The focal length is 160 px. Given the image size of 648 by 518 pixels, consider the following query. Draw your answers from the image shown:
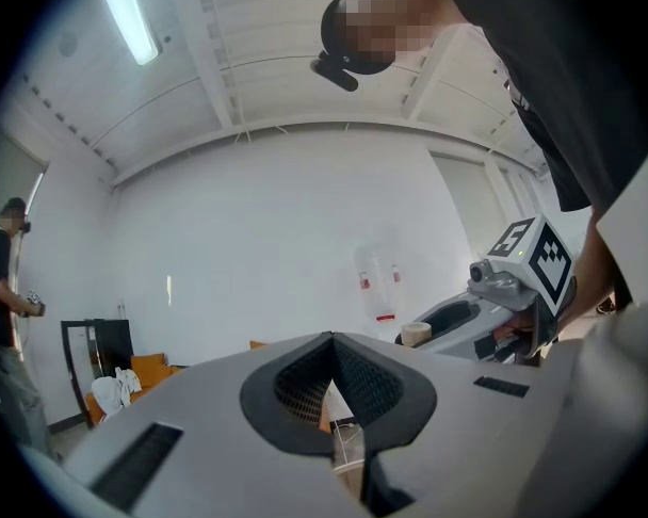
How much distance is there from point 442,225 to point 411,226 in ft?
1.255

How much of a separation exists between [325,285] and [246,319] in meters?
0.649

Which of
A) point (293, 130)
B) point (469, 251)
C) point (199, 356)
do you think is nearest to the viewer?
point (199, 356)

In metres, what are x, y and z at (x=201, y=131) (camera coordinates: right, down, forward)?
(-1.305, -1.345, 1.200)

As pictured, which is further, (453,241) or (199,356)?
(453,241)

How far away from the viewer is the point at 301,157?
1403 millimetres

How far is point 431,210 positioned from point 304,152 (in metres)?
1.376

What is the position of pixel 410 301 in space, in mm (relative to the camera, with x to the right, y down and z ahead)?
(703, 344, 1182)

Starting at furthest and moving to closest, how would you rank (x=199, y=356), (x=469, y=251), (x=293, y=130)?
1. (x=293, y=130)
2. (x=469, y=251)
3. (x=199, y=356)

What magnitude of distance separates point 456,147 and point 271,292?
3128mm

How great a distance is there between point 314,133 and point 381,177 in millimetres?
870

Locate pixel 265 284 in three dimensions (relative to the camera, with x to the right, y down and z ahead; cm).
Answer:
(-43.5, 18.7, 116.2)

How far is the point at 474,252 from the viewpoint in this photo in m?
1.518

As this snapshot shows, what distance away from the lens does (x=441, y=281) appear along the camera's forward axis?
1228 mm

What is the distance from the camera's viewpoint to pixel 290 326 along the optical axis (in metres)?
1.110

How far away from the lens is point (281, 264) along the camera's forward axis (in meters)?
1.194

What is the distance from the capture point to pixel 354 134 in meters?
1.511

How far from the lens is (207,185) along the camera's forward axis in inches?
51.25

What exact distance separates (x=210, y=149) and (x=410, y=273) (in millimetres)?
2424

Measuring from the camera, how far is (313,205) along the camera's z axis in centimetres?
130.3

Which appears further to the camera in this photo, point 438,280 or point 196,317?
point 438,280

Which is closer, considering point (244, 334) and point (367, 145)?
point (244, 334)

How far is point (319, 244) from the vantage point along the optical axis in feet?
4.061
